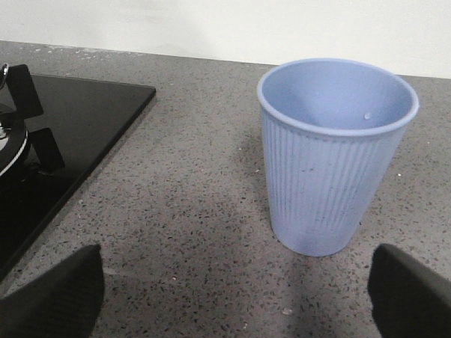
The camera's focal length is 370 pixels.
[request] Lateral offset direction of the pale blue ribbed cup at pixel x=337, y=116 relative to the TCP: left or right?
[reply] Going by the photo, right.
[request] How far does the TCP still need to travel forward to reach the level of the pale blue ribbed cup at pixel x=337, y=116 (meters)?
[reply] Approx. 0.135m.
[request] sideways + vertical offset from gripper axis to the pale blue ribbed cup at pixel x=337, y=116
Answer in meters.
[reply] You'd move 0.060m to the right and 0.021m up.
